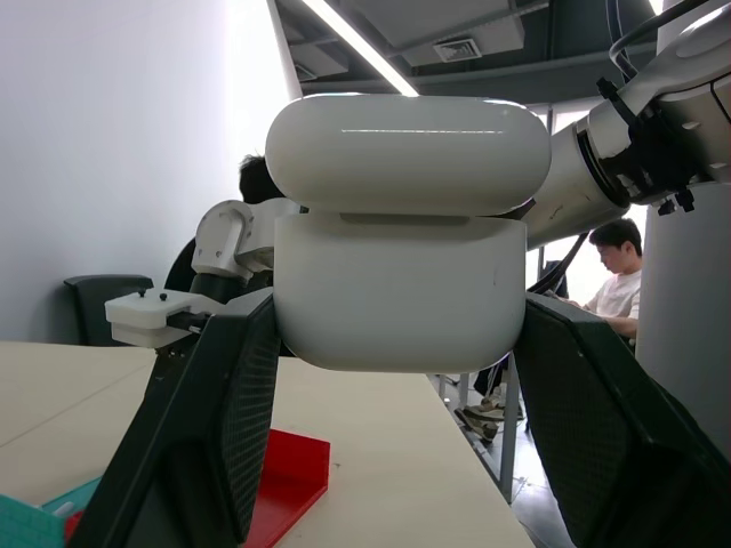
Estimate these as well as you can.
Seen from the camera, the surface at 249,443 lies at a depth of 0.071 m.
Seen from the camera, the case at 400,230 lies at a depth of 0.087 m.
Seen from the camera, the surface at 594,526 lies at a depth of 0.066 m.
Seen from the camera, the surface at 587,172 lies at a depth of 0.269 m.
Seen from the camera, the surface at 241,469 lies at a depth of 0.068 m.
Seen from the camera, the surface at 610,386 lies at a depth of 0.062 m.
